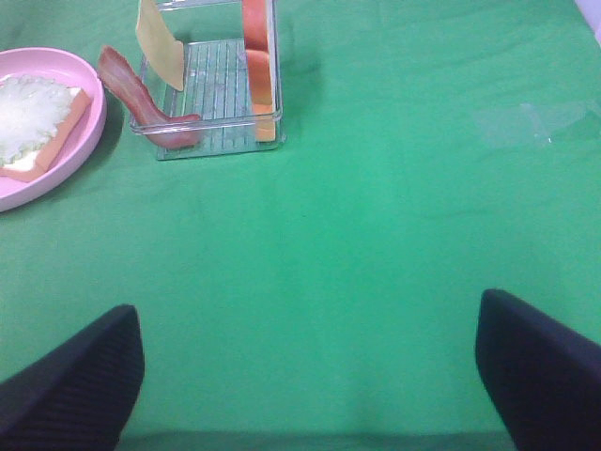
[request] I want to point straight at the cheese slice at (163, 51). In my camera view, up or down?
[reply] Up
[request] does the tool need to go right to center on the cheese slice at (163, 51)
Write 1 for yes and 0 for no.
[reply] 0
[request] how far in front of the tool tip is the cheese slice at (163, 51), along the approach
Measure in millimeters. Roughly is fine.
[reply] 417 millimetres
